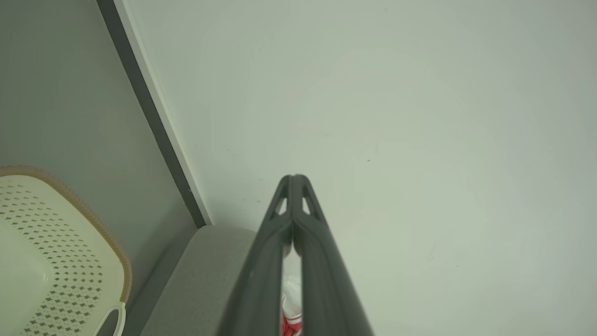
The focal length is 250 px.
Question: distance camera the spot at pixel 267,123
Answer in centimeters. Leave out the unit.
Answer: 64

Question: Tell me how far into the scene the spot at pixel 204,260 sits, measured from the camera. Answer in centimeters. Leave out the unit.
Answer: 65

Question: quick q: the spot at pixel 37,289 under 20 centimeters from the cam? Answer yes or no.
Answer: no

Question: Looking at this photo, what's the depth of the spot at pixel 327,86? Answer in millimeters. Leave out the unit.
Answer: 552

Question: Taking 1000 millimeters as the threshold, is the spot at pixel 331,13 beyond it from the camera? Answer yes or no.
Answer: no

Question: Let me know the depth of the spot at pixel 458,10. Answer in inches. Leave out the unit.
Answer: 16

